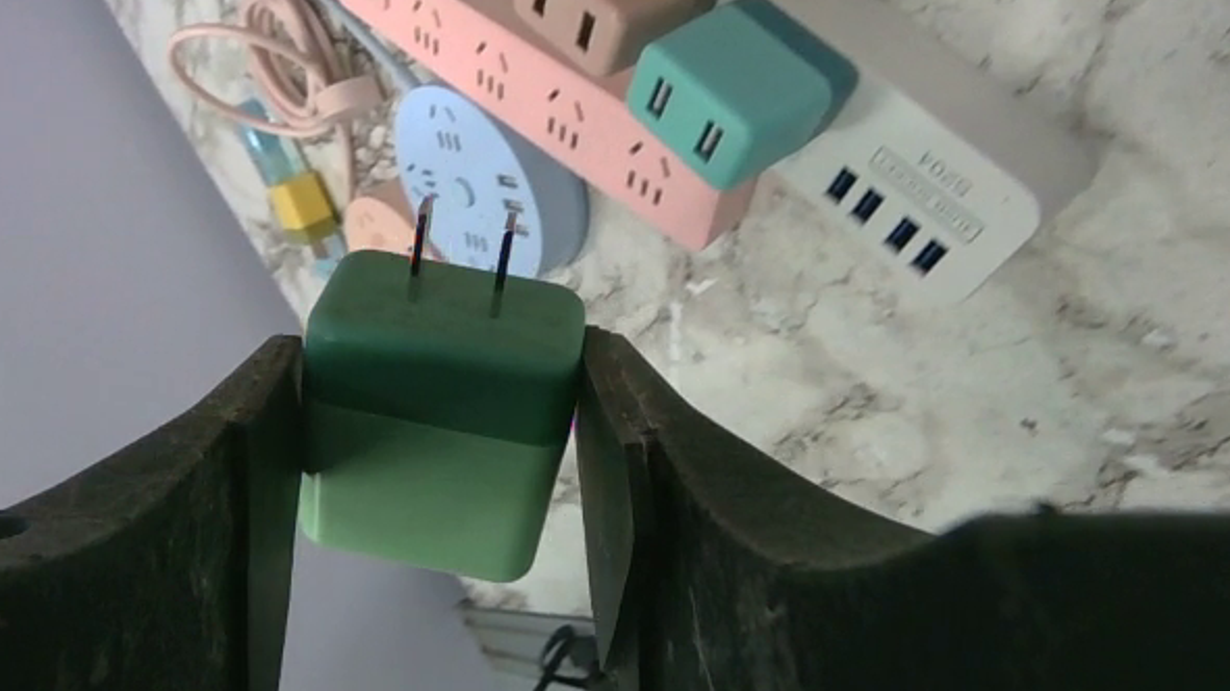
- From which side should air be blown at the white rectangular power strip at column 939, row 167 to move it away from the photo's middle, right or left?
1) right
2) left
- 2
- Which direction should the green plug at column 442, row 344 be pushed, away from the camera or toward the camera, so it ends up the same distance from the lens as the pink power strip at column 436, row 11?
1) toward the camera
2) away from the camera
- 2
- A tight bounding box around the green plug must grow to also include the white rectangular power strip at column 939, row 167. Which side edge has to be pushed outward, the left or right one?
1) left
2) right
- 2
